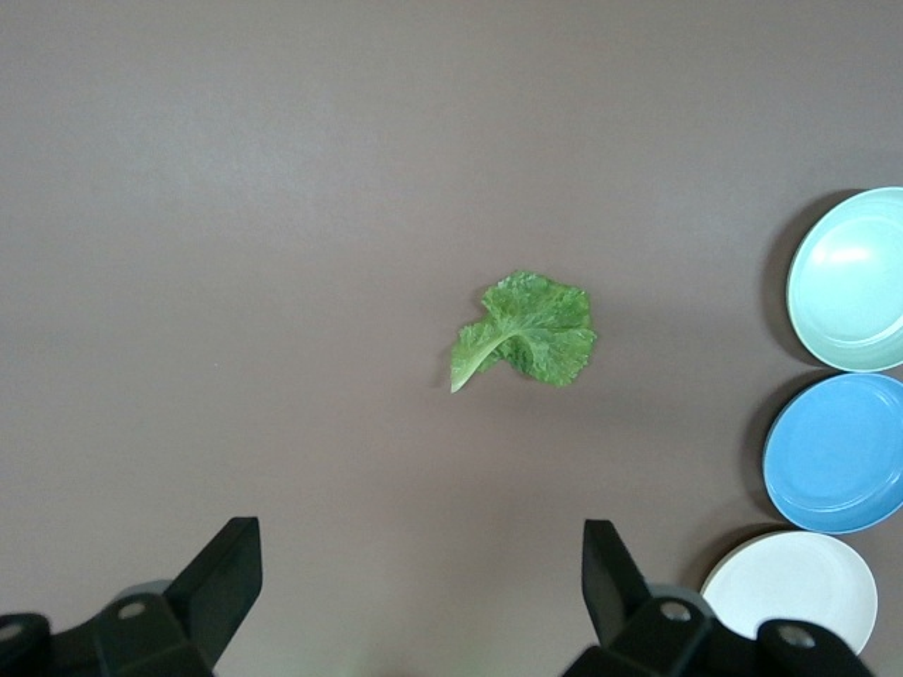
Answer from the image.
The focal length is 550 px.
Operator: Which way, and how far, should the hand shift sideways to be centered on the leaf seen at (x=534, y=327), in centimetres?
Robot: Roughly 9.2cm right.
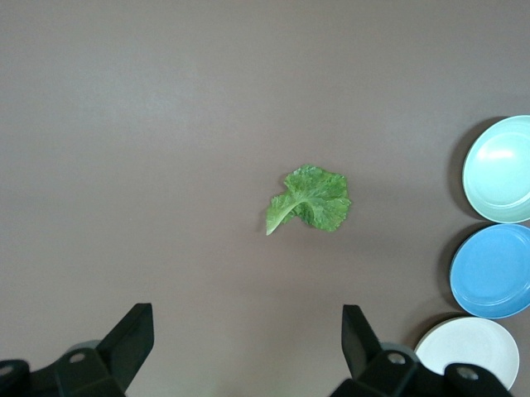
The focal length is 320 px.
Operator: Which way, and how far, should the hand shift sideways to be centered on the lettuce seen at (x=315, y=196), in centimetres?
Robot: Roughly 9.8cm right.
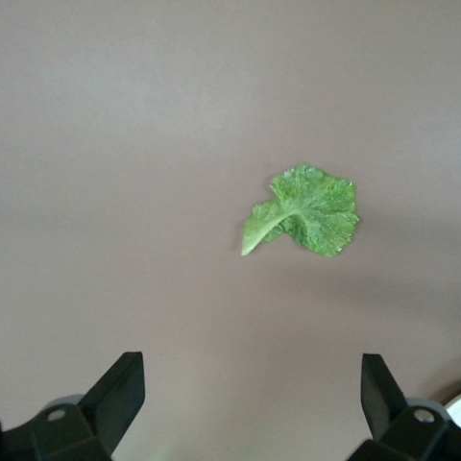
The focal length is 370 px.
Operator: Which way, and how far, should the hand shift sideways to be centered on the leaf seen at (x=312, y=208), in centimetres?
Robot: Roughly 5.9cm right.
